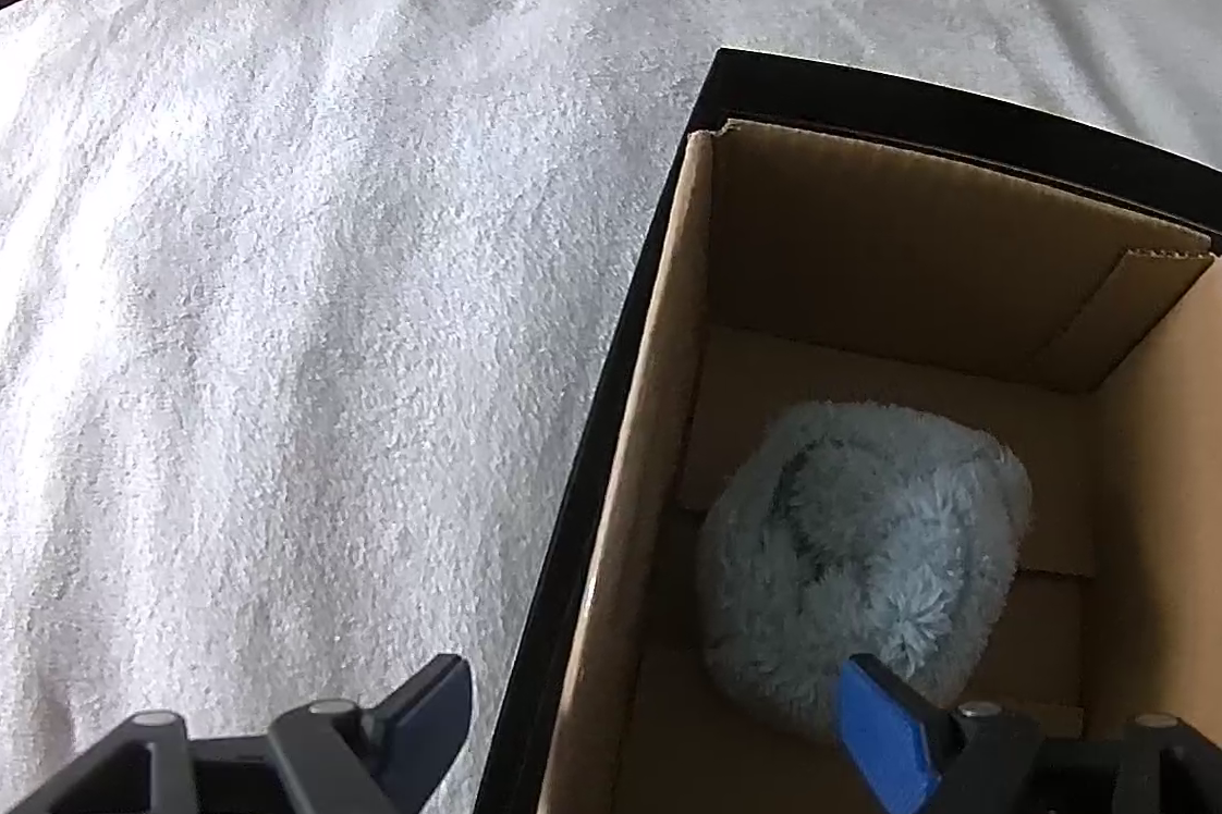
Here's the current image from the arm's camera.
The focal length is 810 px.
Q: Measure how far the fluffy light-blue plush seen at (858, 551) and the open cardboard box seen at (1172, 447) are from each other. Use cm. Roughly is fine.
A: 10 cm.
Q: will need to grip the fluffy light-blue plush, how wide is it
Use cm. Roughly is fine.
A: 7 cm.
